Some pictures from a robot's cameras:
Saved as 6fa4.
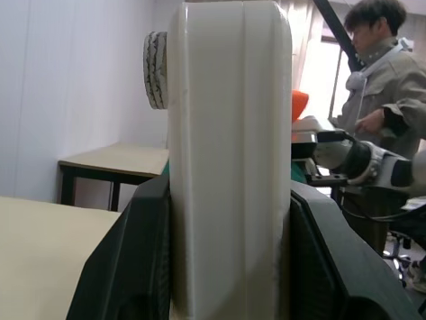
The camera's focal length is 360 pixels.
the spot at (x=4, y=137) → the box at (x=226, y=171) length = 0.935 m
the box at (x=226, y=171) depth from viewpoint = 0.073 m
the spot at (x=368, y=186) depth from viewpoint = 0.446 m
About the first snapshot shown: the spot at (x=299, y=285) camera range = 0.070 m
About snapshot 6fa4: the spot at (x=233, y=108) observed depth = 0.074 m
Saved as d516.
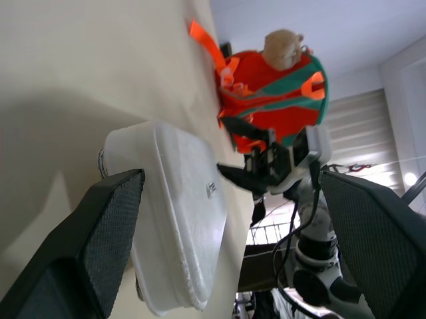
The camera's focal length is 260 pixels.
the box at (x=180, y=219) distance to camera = 0.112 m
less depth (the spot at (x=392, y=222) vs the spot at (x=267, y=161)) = the spot at (x=392, y=222)
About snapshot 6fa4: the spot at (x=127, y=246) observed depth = 0.062 m
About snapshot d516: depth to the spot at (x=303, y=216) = 0.361 m
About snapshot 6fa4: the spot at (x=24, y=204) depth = 0.788 m
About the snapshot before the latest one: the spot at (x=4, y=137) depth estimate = 0.849 m
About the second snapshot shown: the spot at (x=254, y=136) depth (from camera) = 0.357 m
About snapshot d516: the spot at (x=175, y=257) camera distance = 0.108 m
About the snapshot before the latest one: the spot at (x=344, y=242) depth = 0.064 m
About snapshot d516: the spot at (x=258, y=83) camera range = 0.545 m
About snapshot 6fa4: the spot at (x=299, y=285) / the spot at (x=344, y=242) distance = 0.013 m
